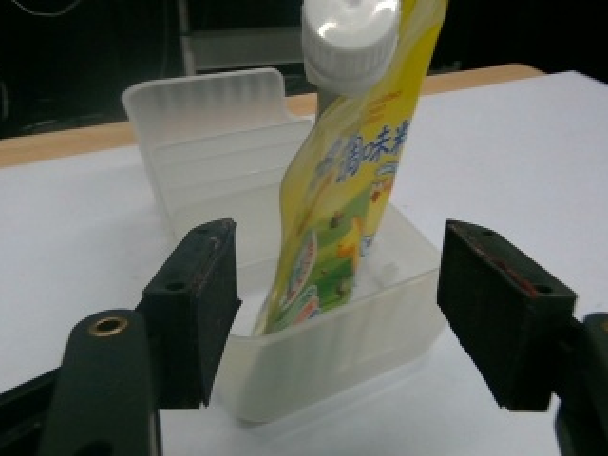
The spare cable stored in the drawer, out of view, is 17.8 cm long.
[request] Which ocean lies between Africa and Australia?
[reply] The Indian Ocean lies between Africa and Australia.
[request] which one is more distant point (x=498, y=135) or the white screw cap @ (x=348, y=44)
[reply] point (x=498, y=135)
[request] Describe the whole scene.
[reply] A yellow pouch with a white cap and printed characters stands in a translucent plastic container on a white surface. Two dark gripper fingers reach in from the left and right edges. The background behind the table is mostly dark.
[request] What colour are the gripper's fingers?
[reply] The gripper's fingers are black.
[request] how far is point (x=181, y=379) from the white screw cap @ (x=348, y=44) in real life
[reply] approximately 7 cm
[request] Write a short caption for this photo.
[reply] Seasoning pouch between gripper jaws
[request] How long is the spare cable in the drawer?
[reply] The spare cable is 17.8 cm long.
